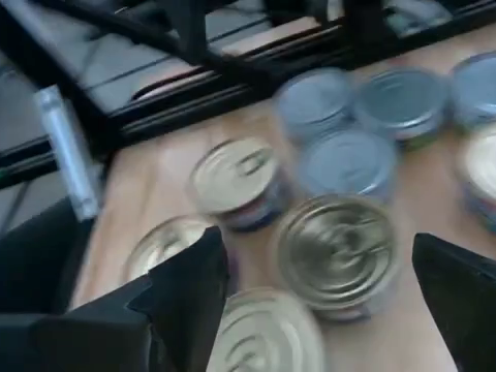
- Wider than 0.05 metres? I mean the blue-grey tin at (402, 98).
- Yes.
